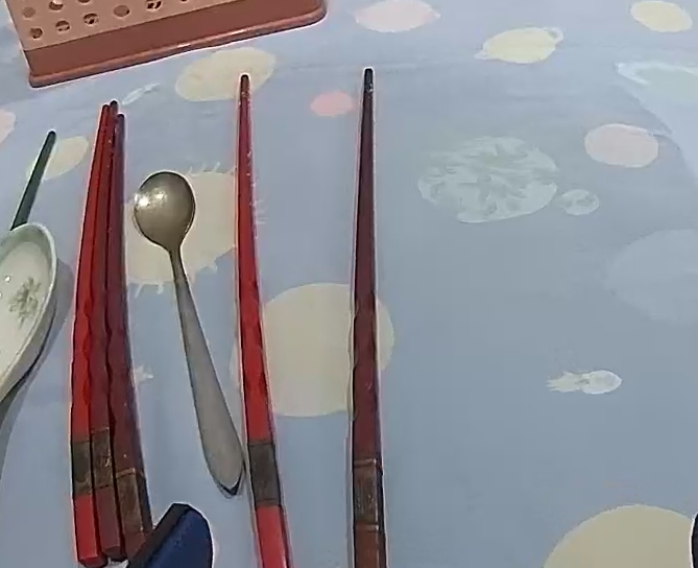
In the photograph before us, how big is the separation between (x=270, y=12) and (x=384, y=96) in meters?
0.110

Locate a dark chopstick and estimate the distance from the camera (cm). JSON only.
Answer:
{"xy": [367, 347], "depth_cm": 19.1}

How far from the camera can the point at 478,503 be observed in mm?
154

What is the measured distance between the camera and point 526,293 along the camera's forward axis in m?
0.197

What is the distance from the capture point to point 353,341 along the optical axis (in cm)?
19.7

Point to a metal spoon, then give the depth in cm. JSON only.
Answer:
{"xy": [190, 315], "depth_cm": 21.5}

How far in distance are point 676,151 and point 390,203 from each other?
11.6cm

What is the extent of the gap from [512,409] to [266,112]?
0.184 meters

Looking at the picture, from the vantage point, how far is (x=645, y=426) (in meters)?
0.158

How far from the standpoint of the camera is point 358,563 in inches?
5.79

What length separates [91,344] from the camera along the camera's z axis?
20.8 centimetres

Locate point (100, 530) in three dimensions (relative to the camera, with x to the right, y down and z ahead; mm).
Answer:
(-71, 66, 162)

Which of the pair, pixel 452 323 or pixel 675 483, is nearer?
pixel 675 483

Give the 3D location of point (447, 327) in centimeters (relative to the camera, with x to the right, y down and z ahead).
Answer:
(3.0, 1.3, 19.4)

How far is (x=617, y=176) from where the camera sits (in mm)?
226

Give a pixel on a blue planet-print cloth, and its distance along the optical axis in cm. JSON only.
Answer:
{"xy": [659, 263], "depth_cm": 19.4}

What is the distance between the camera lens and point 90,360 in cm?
20.3

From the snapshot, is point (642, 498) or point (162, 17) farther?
point (162, 17)

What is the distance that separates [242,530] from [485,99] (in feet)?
0.663

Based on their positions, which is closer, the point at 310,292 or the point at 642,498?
the point at 642,498
